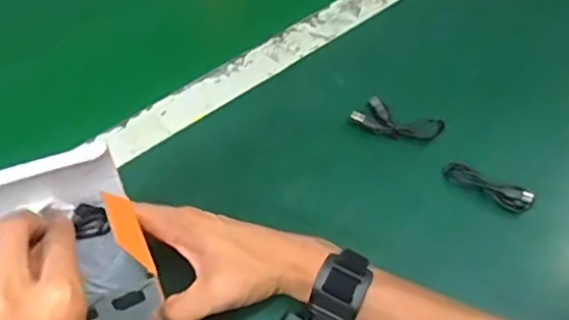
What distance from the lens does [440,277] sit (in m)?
0.531

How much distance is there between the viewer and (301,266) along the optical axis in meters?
0.446

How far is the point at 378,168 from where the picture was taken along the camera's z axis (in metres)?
0.558

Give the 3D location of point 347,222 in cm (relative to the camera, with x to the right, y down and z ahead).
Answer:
(5.4, 5.4, 54.1)

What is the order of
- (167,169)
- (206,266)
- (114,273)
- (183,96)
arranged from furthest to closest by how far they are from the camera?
(183,96) > (167,169) > (206,266) > (114,273)

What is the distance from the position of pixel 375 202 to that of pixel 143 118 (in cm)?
22.3

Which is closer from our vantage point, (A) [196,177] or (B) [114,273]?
(B) [114,273]

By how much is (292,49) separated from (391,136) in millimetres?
138

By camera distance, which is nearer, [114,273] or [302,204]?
[114,273]

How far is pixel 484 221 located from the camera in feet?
1.772

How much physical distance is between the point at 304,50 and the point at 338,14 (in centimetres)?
5.7

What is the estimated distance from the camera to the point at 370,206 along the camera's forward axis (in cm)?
54.7

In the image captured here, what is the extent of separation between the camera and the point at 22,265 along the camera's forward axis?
328mm

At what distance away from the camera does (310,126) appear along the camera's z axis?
0.563 meters

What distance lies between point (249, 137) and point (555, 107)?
0.955 ft

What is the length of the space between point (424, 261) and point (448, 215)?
4.5cm

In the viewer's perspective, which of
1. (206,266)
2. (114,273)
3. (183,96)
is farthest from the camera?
(183,96)

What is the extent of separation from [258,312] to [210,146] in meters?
0.151

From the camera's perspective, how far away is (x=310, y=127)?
56.2 centimetres

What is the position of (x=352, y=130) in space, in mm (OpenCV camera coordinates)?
(61, -26, 571)

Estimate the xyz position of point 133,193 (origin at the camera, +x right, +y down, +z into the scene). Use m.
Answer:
(-0.125, 0.027, 0.519)

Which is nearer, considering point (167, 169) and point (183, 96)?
point (167, 169)

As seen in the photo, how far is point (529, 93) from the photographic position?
23.78 inches
